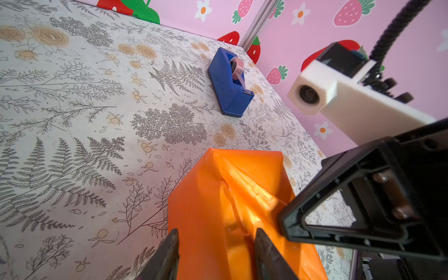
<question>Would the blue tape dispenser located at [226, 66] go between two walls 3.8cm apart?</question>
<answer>no</answer>
